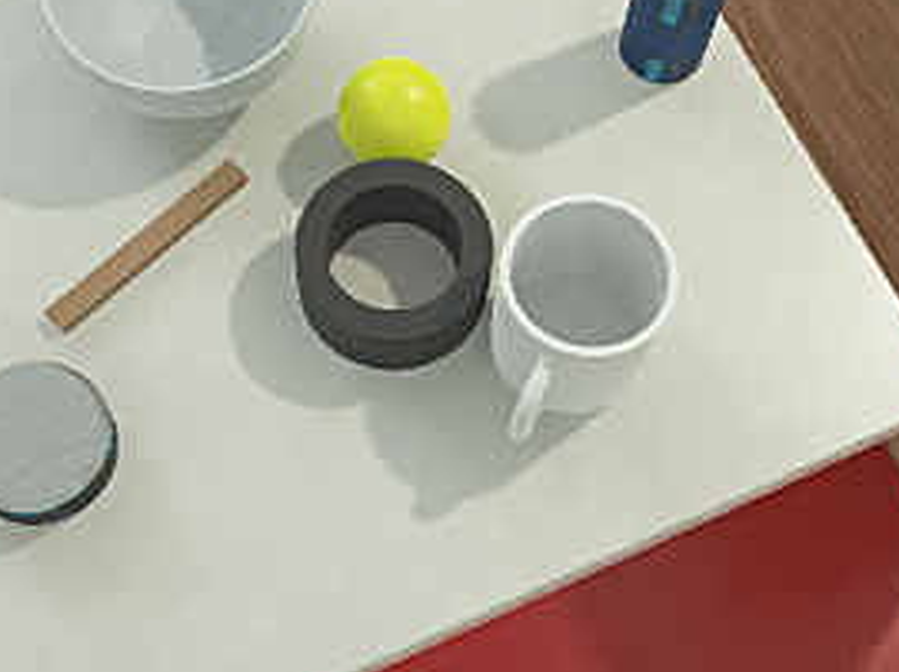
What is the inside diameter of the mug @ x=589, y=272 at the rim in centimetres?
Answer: 8.3
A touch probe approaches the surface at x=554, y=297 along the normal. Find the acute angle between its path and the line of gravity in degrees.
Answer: 0
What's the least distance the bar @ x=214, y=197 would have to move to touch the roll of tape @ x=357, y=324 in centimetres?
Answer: 5.3
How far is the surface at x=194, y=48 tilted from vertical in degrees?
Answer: 90
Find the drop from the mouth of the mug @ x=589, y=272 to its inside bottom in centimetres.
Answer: 8.9
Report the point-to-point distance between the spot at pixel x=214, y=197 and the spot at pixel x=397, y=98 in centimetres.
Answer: 12.5
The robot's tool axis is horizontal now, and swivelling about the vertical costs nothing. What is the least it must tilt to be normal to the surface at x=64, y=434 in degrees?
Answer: 90
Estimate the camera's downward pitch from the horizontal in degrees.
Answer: 68
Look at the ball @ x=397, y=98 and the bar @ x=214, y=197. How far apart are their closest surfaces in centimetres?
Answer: 6.1
